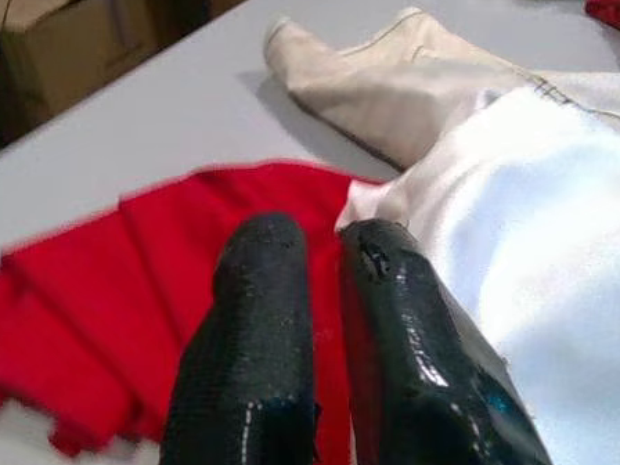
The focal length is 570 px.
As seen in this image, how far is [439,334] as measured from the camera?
6.5 centimetres

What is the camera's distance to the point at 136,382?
242 mm

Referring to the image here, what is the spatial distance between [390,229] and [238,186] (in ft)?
0.76

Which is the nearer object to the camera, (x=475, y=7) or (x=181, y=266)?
(x=181, y=266)

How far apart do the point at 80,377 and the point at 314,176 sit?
0.517ft

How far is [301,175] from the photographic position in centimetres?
31.7

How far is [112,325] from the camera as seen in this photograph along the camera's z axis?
0.27 m

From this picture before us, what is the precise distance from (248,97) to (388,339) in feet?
1.39

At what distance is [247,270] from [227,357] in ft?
0.05

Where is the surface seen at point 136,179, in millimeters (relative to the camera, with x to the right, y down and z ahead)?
(-123, -37, 389)

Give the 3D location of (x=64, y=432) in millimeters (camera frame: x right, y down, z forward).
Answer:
(-106, 86, 241)

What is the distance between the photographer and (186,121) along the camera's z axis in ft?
1.46

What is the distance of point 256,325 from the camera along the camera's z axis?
2.51 inches

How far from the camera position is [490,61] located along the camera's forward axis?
1.524 feet

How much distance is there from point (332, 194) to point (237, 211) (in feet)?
0.17

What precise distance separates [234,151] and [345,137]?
0.266 feet

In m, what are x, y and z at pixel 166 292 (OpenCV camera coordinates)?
(-0.070, 0.030, 0.273)

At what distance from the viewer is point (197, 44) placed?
55.0 cm

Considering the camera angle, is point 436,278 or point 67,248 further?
point 67,248

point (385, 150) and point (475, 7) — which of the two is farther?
point (475, 7)

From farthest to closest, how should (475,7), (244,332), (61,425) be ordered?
1. (475,7)
2. (61,425)
3. (244,332)

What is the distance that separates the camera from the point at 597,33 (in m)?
0.52

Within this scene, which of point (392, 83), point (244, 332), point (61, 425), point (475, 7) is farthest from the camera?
point (475, 7)
